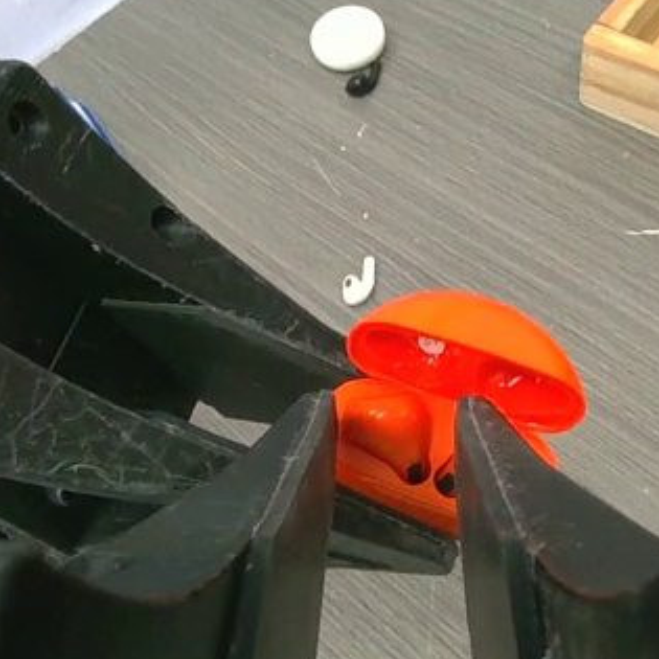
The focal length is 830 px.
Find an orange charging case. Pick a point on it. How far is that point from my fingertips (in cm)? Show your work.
Where the fingertips would meet: at (393, 413), depth ≈ 14.9 cm
Orange charging case: at (432, 348), depth ≈ 15.7 cm
Ahead = object depth - fingertip depth = 15.7 - 14.9 = 0.8 cm
Right of the fingertips ≈ 0.7 cm
Down from the fingertips ≈ -1.1 cm
Straight-line distance = sqrt(ahead^2 + right^2 + down^2) = sqrt(0.8^2 + 0.7^2 + (-1.1)^2) = 1.5 cm
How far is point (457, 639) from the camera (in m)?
0.357
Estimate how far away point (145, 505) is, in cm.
16.0
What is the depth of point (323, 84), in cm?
54.0
